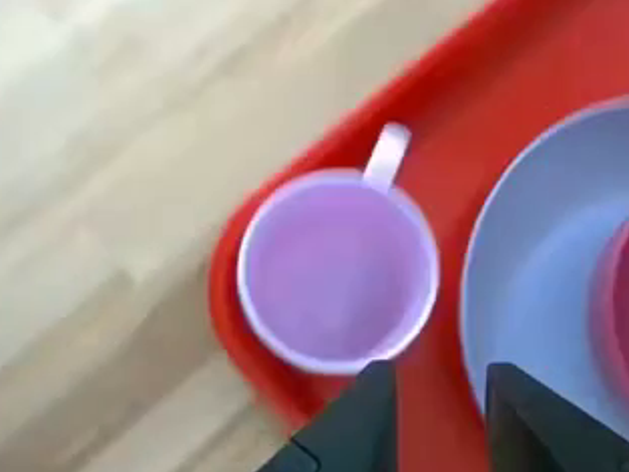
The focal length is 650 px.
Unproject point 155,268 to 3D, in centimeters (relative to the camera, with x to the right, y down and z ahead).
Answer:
(-8.6, 1.8, 37.1)

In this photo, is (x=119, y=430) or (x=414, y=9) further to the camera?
(x=414, y=9)

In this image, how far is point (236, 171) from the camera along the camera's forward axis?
0.384 meters

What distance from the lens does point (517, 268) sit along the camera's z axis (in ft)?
1.217

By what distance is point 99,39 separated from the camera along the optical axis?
39.4cm

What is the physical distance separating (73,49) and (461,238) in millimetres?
246

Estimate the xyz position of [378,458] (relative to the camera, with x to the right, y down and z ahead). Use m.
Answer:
(0.008, 0.027, 0.077)

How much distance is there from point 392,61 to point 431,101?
0.035 meters

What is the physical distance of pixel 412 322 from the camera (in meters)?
0.278

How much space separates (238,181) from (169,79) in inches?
2.80

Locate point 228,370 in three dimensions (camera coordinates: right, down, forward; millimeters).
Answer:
(-47, 74, 362)

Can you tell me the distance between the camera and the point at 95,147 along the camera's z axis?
38.3 centimetres

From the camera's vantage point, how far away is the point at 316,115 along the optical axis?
0.393 metres

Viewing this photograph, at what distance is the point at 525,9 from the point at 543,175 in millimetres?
112

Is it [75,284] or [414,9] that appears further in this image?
[414,9]

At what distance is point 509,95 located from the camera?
40.1cm

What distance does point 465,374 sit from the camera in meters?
0.362

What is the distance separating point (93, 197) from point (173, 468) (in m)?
0.154

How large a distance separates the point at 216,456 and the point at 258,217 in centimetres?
14.8

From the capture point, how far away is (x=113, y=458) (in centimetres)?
35.1

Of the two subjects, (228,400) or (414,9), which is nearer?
(228,400)
